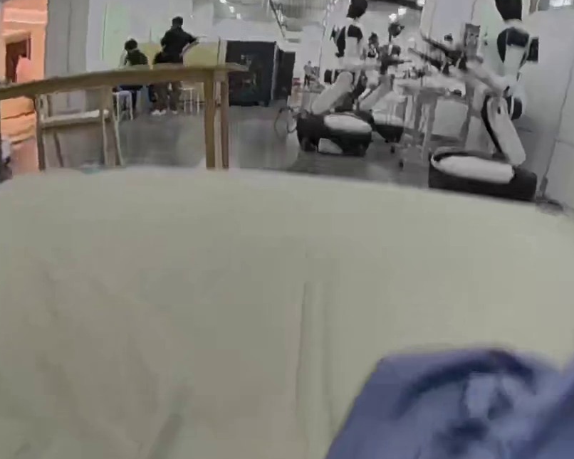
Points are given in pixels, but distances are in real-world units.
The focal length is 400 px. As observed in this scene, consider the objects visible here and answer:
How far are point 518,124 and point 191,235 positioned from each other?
376.6cm

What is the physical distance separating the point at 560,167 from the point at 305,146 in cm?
229.4

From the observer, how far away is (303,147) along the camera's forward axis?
12.586ft

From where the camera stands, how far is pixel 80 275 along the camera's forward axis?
499 mm

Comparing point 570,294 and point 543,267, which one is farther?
point 543,267

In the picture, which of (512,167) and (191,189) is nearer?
(191,189)

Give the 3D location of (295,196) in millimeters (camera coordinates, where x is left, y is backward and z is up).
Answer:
(-18, -864, 70)

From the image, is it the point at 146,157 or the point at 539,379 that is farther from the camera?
the point at 146,157

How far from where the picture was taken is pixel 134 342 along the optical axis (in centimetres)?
37.1

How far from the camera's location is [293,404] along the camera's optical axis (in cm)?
30.0

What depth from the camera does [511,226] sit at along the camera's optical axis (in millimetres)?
792

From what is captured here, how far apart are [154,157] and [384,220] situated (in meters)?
3.36

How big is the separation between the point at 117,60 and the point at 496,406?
7849 millimetres

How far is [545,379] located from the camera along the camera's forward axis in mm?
299

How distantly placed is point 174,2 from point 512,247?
8.87 m

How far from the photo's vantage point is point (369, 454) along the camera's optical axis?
0.804ft

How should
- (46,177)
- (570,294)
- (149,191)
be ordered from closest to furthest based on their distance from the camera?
(570,294) → (149,191) → (46,177)

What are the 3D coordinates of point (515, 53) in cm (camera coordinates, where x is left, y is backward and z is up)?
(-129.1, -205.2, 112.9)

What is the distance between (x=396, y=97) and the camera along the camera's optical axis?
484.2 cm

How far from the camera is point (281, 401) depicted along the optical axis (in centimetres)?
30.4

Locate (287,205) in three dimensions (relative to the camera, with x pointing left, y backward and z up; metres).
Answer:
(0.000, -0.803, 0.048)

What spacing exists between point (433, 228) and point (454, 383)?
1.513 ft

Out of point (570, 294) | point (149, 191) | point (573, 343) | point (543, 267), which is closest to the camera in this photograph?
point (573, 343)
